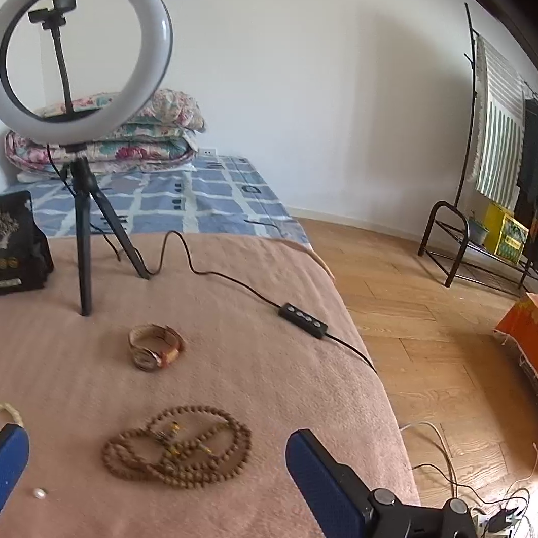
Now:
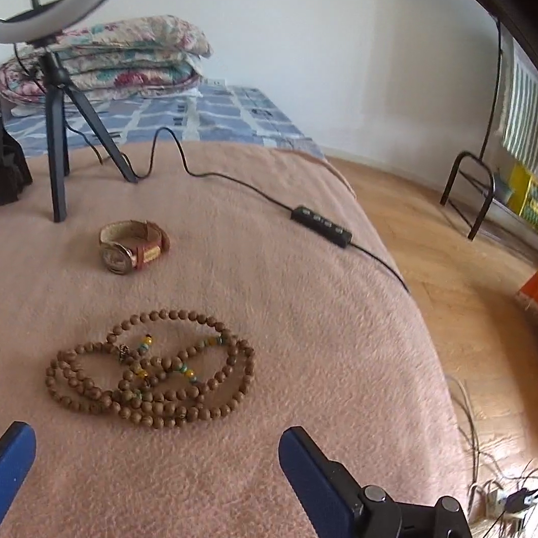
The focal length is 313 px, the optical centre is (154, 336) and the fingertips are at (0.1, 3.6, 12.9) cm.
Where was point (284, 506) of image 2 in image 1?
[276, 535]
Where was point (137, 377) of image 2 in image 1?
[171, 454]
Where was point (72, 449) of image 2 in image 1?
[127, 506]
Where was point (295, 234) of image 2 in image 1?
[282, 331]
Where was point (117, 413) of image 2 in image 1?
[161, 480]
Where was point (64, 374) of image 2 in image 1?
[117, 453]
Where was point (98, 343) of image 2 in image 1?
[140, 430]
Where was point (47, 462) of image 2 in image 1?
[108, 515]
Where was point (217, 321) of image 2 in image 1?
[225, 412]
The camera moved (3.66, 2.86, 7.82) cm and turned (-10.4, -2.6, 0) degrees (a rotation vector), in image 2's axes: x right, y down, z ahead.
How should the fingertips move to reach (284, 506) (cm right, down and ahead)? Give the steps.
In image 1: (276, 535)
Lens distortion: too large to triangulate
Estimated depth ≈ 13.9 cm
Right of the camera ≈ 7.0 cm
Down from the camera ≈ 9.1 cm
From the fingertips = (right, down, depth) − fingertips = (7.0, 9.1, 13.9) − (0.1, 3.6, 12.9) = (6.9, 5.5, 1.0) cm
Between the fingers? no
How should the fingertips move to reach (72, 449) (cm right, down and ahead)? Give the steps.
In image 1: (127, 506)
Lens distortion: significant, but it mostly cancels in the depth
With the camera's turn undone = (127, 506) rotated by (10.4, 2.6, 0) degrees = (143, 438)
Parallax in x = 143 − 72 = 71 px
Pixels from centre = 143 − 154 = -11 px
Depth = (focal length × move right − pixels from centre × move ahead) ÷ parallax = (313 × 3.66 − (-11) × 7.82) ÷ 71 = (1145.58 − (-86.02)) ÷ 71 = 1231.6 ÷ 71 = 17.3 cm
Right of the camera ≈ -4.8 cm
Down from the camera ≈ 6.7 cm
From the fingertips = (right, down, depth) − fingertips = (-4.8, 6.7, 17.3) − (0.1, 3.6, 12.9) = (-4.9, 3.1, 4.4) cm
Between the fingers? no
